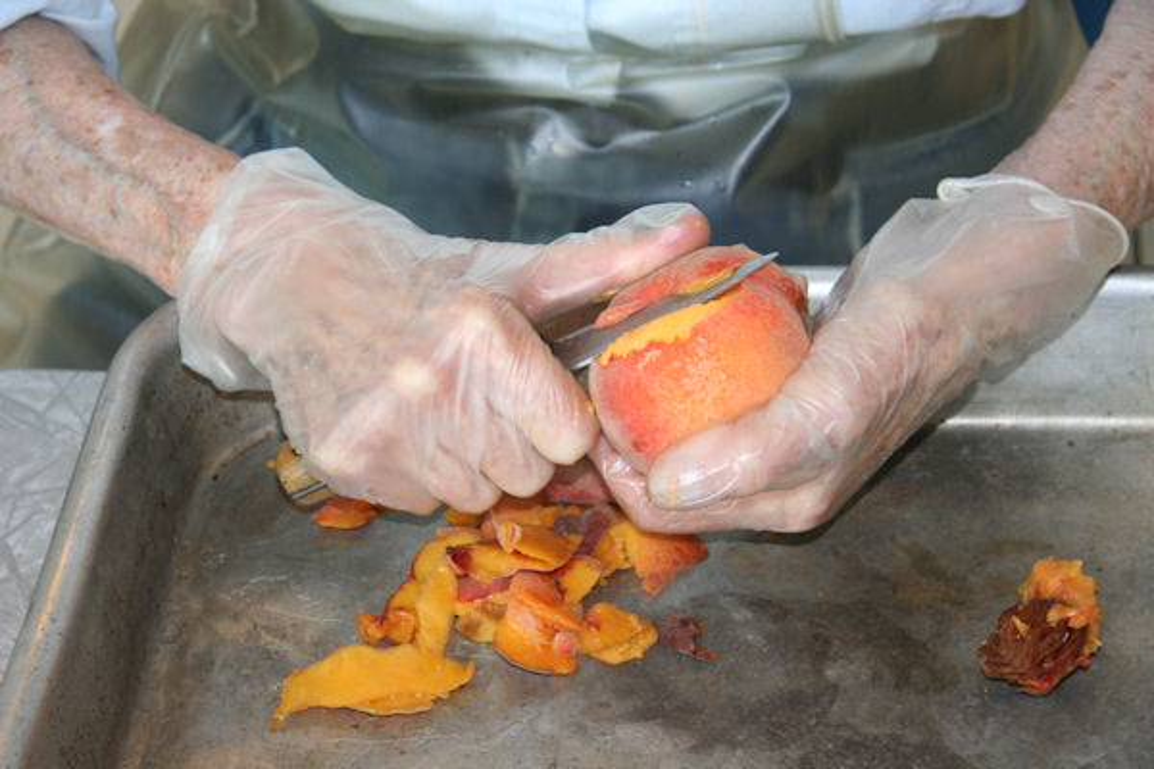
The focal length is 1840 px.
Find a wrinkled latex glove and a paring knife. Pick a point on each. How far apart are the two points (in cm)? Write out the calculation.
Wrinkled latex glove: pixel (401, 331), depth ≈ 60.0 cm
Paring knife: pixel (604, 337), depth ≈ 59.5 cm
Gap across the image ≈ 6.6 cm
Depth gap = 60.0 - 59.5 = 0.5 cm
Distance = √(gap across the image² + depth gap²) = √(6.6² + 0.5²) = 6.6 cm
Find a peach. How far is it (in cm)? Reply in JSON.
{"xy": [697, 352], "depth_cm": 57.1}
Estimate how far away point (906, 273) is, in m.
0.61
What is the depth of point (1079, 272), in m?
0.64
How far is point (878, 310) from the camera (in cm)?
60.1
